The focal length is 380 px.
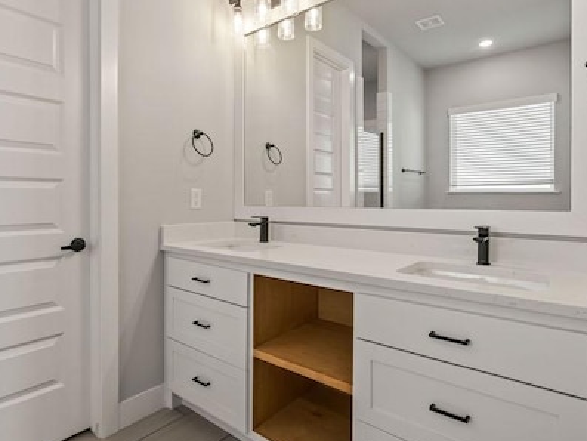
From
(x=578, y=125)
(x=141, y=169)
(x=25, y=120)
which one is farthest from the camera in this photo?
(x=141, y=169)

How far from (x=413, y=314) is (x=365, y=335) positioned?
17cm

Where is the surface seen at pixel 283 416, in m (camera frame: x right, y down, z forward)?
(-0.05, 0.83, 1.66)

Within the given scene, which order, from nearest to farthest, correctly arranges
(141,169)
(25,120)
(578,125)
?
(578,125) → (25,120) → (141,169)

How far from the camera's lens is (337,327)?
1.81m

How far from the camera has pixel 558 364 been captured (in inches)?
35.4

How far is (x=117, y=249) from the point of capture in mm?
1756

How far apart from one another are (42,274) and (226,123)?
48.7 inches

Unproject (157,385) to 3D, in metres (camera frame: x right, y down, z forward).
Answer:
(-0.69, 0.83, 1.96)

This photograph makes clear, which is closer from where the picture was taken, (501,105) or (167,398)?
(501,105)

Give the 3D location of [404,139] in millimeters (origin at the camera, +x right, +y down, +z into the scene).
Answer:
(486, -357, 1677)

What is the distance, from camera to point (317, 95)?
77.9 inches

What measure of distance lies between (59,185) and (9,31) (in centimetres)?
62

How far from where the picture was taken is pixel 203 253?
170 cm

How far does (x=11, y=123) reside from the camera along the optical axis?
1.47m

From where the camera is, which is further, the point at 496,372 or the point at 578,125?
the point at 578,125

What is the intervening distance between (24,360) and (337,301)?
136cm

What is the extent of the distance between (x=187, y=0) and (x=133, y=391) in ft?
6.64

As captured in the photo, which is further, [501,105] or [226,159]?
[226,159]

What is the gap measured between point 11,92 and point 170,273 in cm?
101

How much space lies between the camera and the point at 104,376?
5.68 feet

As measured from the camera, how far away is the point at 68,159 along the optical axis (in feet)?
5.39

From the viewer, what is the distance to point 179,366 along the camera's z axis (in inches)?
73.6
